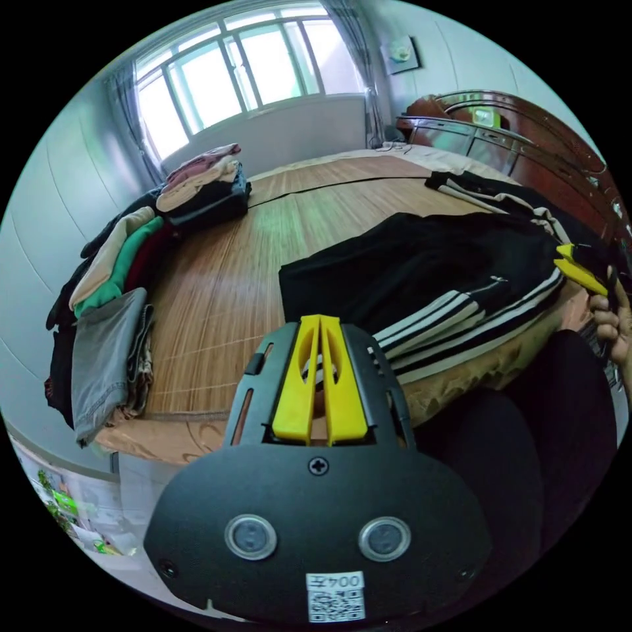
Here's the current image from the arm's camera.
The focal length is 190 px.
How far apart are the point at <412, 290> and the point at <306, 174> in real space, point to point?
87.6 centimeters
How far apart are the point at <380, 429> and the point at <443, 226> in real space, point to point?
36.3 centimeters
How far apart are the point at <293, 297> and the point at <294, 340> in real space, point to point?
15.5 centimeters
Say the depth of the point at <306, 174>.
73.3 centimeters
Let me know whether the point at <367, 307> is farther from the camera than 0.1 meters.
yep
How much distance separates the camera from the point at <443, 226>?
26.9 centimeters
